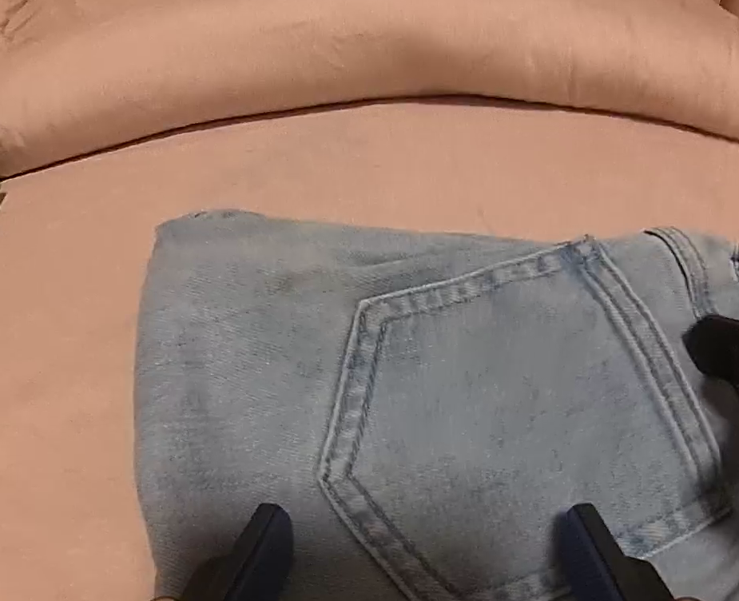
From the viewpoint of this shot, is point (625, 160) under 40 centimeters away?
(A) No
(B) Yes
B
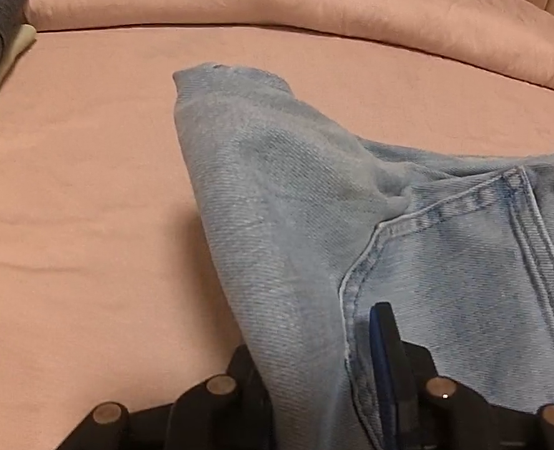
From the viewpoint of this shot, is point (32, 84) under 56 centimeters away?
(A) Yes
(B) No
A
